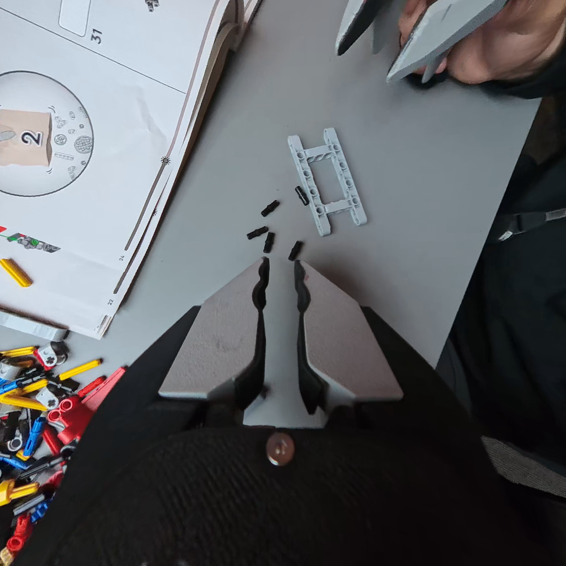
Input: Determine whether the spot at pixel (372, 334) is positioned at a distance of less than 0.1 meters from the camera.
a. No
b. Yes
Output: b.
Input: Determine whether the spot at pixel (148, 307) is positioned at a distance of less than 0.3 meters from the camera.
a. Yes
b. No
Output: a.
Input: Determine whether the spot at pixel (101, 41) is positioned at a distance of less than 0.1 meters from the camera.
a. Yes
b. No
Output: b.
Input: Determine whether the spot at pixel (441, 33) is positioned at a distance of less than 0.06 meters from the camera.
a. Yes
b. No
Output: b.
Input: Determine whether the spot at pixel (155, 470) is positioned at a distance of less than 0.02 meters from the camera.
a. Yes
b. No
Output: b.
